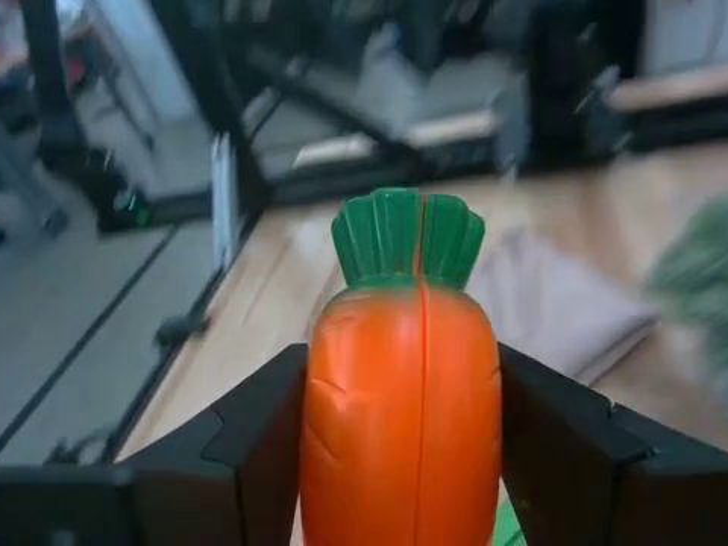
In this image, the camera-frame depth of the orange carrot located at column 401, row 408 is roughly 0.08 m.
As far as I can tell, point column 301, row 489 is 0.09 m from the camera.
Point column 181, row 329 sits 0.48 m from the camera.
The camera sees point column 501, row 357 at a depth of 0.09 m.
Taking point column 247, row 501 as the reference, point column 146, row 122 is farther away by 3.97 m.
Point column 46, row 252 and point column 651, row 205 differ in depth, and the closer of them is point column 651, row 205.
